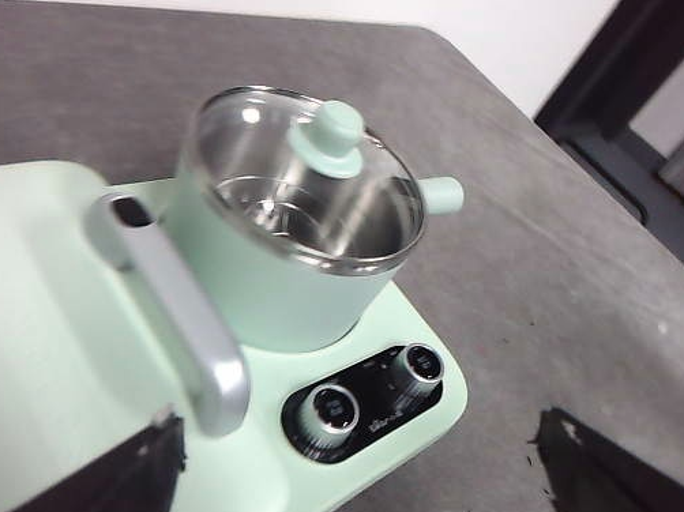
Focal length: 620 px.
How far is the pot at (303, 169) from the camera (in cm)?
36.9
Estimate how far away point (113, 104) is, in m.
0.569
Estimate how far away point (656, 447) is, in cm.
58.8
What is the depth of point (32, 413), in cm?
27.4
